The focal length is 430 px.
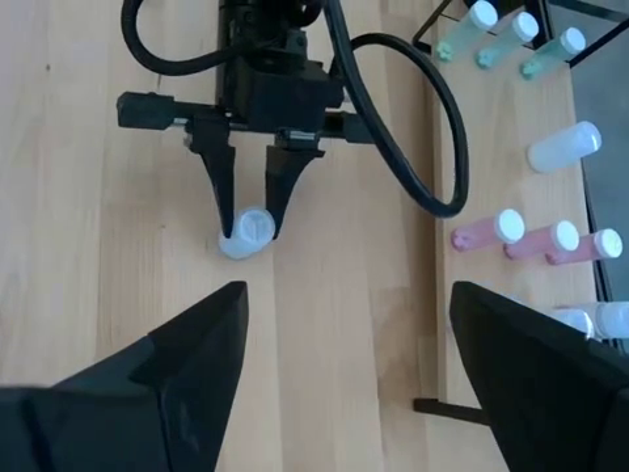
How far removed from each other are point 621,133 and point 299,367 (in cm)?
234.7

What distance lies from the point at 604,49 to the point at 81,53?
8.551ft

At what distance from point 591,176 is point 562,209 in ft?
5.755

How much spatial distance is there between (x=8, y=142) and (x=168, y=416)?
34.7 centimetres

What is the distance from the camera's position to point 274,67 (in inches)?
9.64

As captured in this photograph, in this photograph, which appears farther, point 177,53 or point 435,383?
point 435,383

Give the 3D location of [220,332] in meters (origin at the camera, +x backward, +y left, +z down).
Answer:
(-0.089, 0.020, 0.020)

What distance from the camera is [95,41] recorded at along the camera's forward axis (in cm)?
36.1

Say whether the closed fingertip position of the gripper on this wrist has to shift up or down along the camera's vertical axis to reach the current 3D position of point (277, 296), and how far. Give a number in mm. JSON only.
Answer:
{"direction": "down", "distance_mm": 35}

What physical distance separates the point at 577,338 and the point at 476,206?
370mm

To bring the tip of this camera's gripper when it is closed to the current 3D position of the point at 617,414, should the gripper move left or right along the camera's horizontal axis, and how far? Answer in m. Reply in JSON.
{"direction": "right", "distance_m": 0.032}

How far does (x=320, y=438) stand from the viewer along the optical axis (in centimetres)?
36.3

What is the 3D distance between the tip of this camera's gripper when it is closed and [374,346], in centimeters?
30.7

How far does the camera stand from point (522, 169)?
458mm

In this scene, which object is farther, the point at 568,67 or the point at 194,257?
the point at 568,67

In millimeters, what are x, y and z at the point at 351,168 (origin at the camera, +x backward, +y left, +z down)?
(-433, -38, -68)

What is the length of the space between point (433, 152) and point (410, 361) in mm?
226

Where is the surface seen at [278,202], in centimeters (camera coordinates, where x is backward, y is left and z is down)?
(-32.1, 2.7, -2.5)

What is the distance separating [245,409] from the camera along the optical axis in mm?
346

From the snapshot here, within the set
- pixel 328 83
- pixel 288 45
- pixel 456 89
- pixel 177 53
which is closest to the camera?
pixel 328 83

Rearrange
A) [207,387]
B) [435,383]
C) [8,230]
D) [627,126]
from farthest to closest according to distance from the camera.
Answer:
[627,126]
[435,383]
[8,230]
[207,387]

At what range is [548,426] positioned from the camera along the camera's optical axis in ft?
0.232

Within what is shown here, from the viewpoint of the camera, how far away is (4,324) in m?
0.296

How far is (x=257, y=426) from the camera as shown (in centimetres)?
34.6

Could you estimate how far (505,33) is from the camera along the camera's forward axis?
430 mm

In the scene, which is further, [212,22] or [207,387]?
[212,22]

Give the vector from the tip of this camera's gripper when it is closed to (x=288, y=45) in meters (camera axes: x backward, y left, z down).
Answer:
(-0.164, 0.025, -0.141)
